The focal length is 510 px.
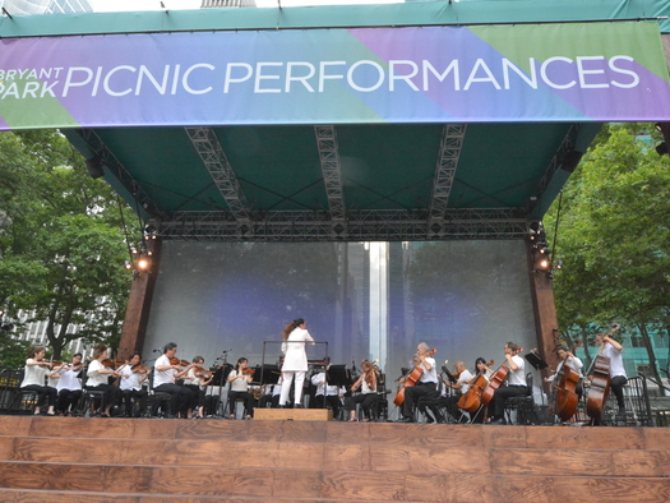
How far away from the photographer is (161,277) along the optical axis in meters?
17.5

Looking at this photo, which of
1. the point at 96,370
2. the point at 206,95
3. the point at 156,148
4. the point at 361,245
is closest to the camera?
the point at 206,95

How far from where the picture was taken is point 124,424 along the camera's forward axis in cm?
761

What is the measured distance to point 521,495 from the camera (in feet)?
19.4

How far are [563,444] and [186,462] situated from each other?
5.11 metres

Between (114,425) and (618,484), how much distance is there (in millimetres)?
6813

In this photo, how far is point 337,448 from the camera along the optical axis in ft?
22.2

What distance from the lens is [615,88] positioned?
7.89m

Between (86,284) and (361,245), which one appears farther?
(86,284)

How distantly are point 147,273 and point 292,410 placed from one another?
10311mm

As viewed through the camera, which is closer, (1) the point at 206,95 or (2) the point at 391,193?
(1) the point at 206,95

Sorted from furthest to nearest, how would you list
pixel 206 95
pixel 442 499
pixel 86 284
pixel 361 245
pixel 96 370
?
1. pixel 86 284
2. pixel 361 245
3. pixel 96 370
4. pixel 206 95
5. pixel 442 499

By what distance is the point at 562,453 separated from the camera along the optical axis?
6446mm

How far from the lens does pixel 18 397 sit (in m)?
12.4

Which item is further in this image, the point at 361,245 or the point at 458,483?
the point at 361,245

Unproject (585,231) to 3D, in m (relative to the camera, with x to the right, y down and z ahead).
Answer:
(9.11, -0.72, 18.35)

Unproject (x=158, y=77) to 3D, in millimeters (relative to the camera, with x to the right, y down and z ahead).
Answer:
(-2959, -2933, 8691)

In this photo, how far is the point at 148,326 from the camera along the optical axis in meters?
17.0

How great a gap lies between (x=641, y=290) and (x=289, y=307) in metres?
11.8

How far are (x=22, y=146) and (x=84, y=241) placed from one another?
550 centimetres

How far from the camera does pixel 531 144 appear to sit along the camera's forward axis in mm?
12604

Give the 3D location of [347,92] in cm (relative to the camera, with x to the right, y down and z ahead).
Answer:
(21, -259, 834)

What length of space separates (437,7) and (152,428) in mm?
8171
